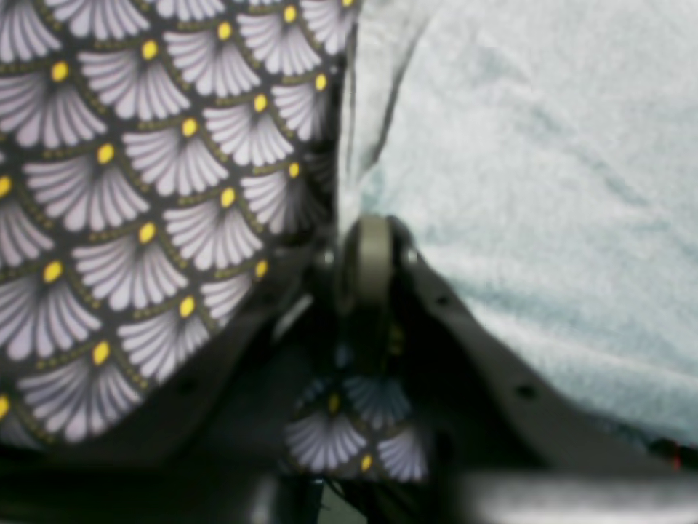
<question>Please compute the straight-line distance between the spot at pixel column 1, row 92 and the spot at pixel column 127, row 339. Answer in inches. Return JSON.</question>
<answer>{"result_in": 3.2}</answer>
<question>Which is at a greater distance from the camera, the spot at pixel column 322, row 113 or the spot at pixel column 70, row 146? Return JSON.</question>
<answer>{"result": "spot at pixel column 322, row 113"}</answer>
<question>Say how far the spot at pixel column 322, row 113 is from the spot at pixel column 53, row 382. Answer in inches. Return JSON.</question>
<answer>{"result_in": 5.0}</answer>
<question>Depth estimate for the spot at pixel column 1, row 92, please. Answer in inches. Return JSON.</question>
<answer>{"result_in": 4.6}</answer>
<question>Find the distance between the spot at pixel column 53, row 382 and the camera. Answer in inches. Return JSON.</question>
<answer>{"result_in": 4.6}</answer>
<question>Check if the spot at pixel column 127, row 339 is closer to camera than the spot at pixel column 245, row 57. Return JSON.</question>
<answer>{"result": true}</answer>
